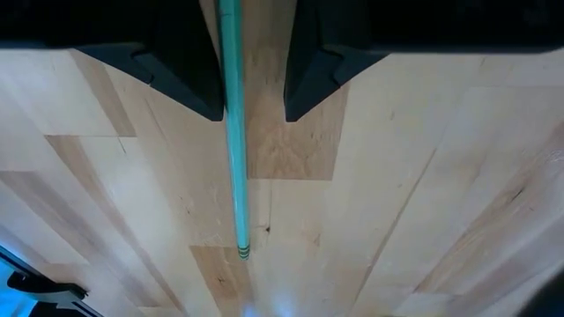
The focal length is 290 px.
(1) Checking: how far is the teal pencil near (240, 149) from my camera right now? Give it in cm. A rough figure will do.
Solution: 14cm
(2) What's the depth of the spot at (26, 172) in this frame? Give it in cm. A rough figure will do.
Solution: 17cm
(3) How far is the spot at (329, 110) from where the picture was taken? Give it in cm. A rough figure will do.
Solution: 13cm
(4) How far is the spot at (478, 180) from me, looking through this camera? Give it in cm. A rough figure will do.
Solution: 15cm
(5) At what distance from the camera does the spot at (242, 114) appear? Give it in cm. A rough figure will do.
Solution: 13cm
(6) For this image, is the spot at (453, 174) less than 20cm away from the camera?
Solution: yes
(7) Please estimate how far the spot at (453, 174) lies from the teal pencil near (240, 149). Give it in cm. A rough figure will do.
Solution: 11cm
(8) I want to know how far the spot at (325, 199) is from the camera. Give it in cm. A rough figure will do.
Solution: 17cm
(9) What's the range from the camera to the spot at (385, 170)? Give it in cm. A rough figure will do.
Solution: 15cm
